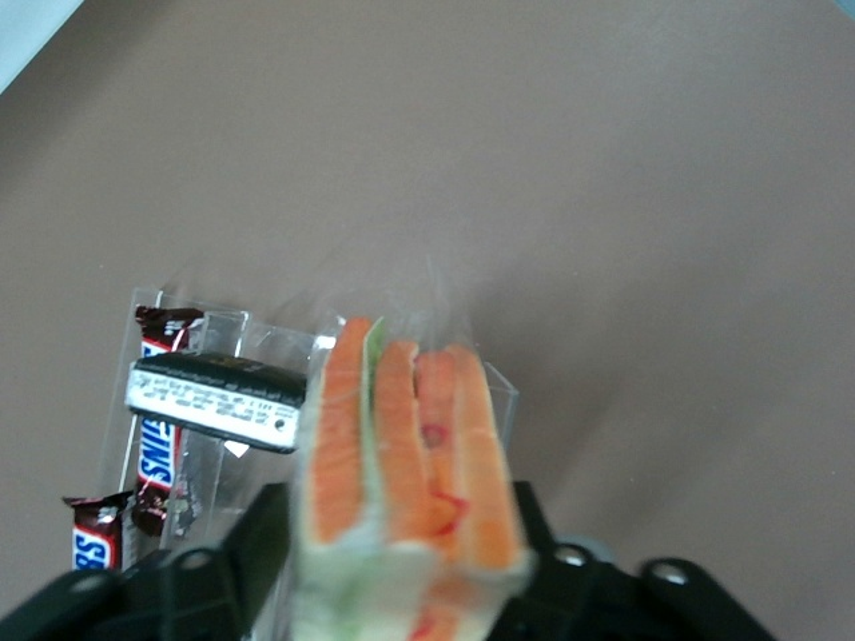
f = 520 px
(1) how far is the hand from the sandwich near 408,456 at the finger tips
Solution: 3.4 centimetres
